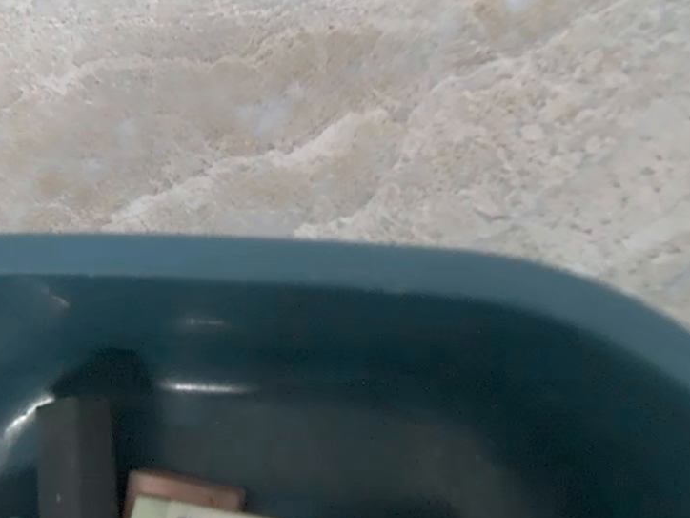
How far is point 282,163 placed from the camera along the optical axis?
153 mm

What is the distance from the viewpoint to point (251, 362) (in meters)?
0.130

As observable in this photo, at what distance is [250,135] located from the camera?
0.154m

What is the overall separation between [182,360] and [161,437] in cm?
1.9

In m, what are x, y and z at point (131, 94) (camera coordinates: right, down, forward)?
(-0.054, -0.037, 0.158)

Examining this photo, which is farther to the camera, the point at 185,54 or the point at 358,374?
the point at 185,54

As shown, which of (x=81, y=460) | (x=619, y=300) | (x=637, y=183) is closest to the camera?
(x=619, y=300)

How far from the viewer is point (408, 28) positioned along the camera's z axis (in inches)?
6.23

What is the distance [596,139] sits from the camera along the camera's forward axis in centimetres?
15.2

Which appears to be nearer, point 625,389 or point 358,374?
point 625,389

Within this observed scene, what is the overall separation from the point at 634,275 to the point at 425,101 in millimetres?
56

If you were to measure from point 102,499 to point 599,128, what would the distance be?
0.127 m

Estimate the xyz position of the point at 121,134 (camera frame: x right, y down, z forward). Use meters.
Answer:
(-0.056, -0.028, 0.156)

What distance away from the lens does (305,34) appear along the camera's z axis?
159mm

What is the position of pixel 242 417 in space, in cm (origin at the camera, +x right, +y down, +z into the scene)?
(-2.3, 3.2, 13.6)

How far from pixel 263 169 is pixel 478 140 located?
48mm

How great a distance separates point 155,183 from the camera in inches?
6.02

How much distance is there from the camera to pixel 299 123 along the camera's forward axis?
15.4 centimetres

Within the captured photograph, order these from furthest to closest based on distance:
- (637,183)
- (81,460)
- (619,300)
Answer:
(637,183) → (81,460) → (619,300)

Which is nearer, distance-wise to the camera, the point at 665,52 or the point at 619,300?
the point at 619,300

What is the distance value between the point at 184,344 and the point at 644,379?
7.9 centimetres

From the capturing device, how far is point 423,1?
0.523ft

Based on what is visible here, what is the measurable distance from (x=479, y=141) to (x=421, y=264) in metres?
0.078
